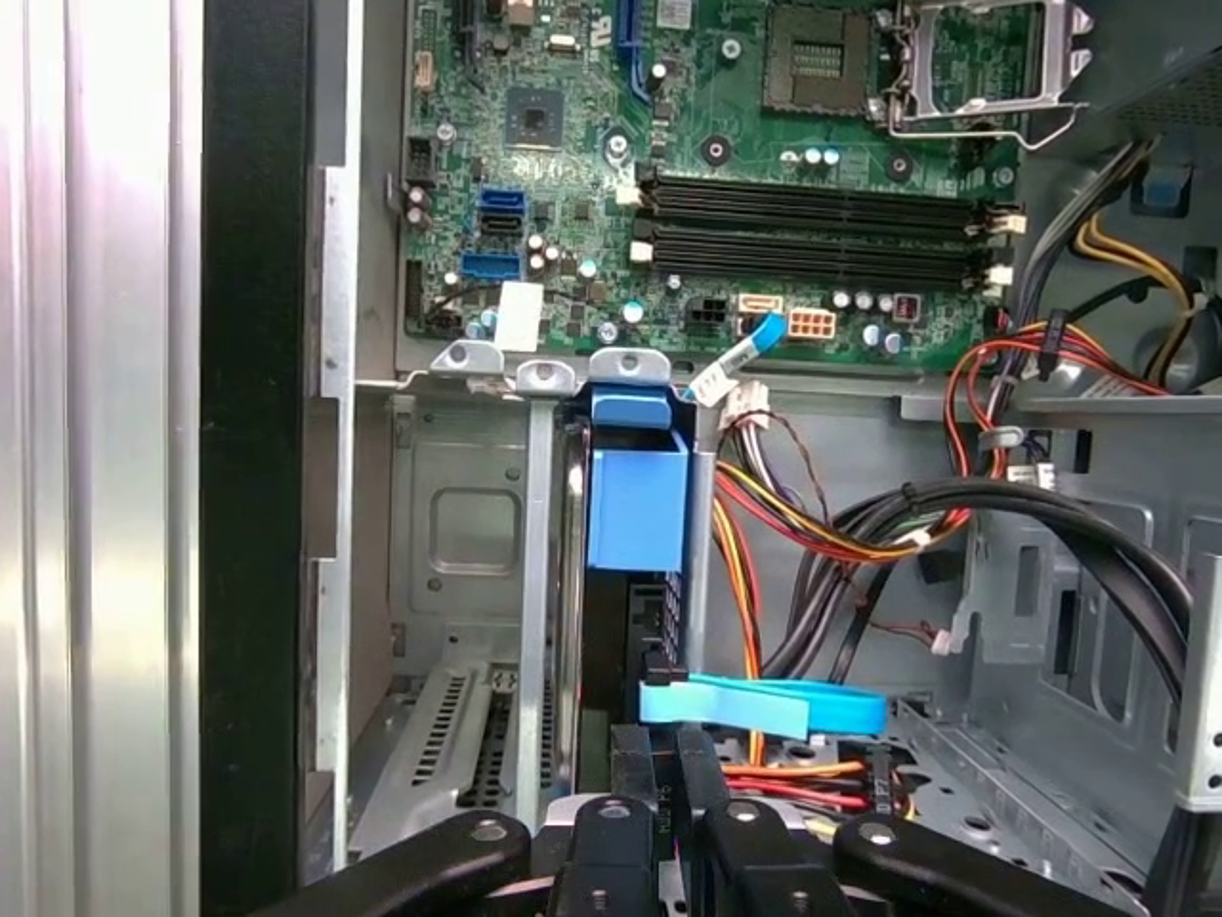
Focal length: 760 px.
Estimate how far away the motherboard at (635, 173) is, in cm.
30.3
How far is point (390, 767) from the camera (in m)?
0.223
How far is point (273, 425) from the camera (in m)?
0.142
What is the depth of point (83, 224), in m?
0.300
